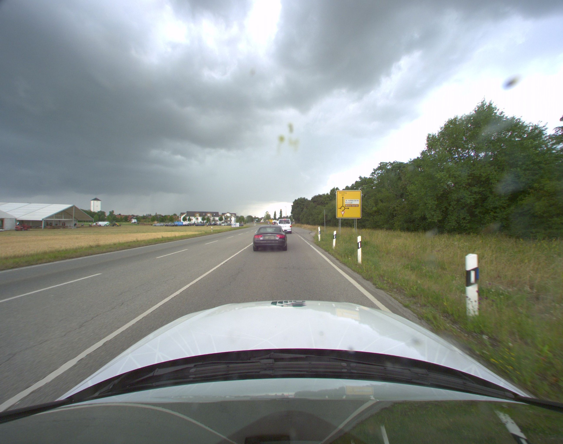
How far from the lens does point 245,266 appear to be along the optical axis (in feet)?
24.1

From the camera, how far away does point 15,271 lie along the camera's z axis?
24.1 feet

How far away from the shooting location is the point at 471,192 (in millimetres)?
16638

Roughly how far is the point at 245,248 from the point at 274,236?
323 centimetres

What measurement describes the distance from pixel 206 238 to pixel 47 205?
3300 inches

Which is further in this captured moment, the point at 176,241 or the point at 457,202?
the point at 176,241

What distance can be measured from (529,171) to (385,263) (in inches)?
550

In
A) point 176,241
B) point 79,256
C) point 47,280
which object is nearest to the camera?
point 47,280

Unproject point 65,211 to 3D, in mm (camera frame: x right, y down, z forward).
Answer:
(-78061, -3436, 74630)

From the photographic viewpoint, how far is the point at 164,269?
7120 mm

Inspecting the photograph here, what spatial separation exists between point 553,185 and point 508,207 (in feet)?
22.4

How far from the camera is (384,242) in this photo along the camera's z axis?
1353 cm

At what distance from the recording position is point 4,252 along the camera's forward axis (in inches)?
447

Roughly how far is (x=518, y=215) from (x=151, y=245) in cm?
2536

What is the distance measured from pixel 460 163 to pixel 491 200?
129 inches

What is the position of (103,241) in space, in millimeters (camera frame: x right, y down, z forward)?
(-16054, 1827, 18602)

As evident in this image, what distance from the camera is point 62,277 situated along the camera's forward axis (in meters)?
6.22

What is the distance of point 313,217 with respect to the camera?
210 feet

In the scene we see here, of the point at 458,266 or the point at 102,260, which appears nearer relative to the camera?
the point at 458,266

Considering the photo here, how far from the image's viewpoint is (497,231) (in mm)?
14042

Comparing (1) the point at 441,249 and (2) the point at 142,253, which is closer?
(1) the point at 441,249

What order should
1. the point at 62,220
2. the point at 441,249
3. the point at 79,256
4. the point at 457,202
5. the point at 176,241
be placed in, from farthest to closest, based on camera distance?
the point at 62,220, the point at 176,241, the point at 457,202, the point at 79,256, the point at 441,249

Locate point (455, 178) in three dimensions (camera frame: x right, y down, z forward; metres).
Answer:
(12.14, -3.00, 15.05)
